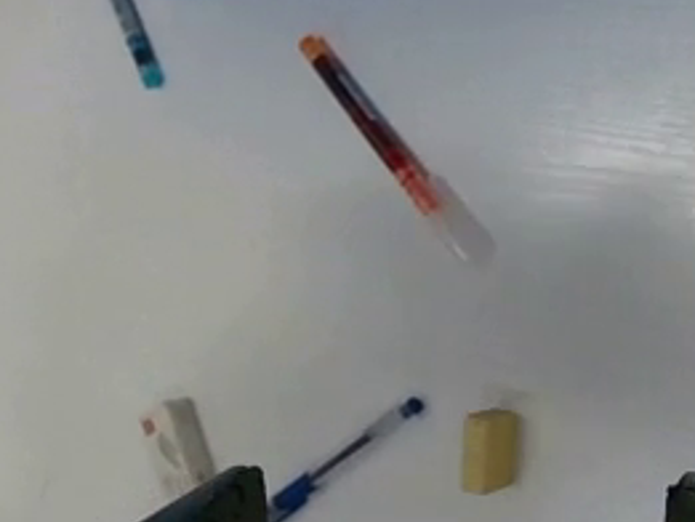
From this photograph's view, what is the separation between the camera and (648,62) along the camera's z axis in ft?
1.257

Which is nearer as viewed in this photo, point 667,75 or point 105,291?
point 667,75

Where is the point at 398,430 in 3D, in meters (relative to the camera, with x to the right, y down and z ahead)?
(0.024, 0.079, 0.485)

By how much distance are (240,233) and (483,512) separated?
0.651 feet

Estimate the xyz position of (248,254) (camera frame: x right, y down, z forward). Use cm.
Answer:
(-4.9, -0.2, 55.4)

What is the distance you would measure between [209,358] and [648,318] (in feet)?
0.897

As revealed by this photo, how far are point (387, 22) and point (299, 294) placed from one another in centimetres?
13.9

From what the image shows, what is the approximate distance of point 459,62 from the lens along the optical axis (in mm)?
447

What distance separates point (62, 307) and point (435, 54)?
33.6 centimetres

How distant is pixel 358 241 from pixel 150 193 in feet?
0.539

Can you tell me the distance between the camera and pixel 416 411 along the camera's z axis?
47.4 cm

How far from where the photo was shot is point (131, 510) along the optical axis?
2.132ft

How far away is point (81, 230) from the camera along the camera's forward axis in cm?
66.5

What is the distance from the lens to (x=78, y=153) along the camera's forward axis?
2.168 feet

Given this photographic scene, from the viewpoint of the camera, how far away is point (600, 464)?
40.5cm

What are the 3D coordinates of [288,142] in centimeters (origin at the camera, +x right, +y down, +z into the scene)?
(-2.7, -5.7, 52.6)

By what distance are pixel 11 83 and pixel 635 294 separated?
469 mm

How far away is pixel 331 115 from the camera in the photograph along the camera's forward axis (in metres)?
0.505

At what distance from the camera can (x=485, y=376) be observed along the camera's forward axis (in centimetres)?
44.6
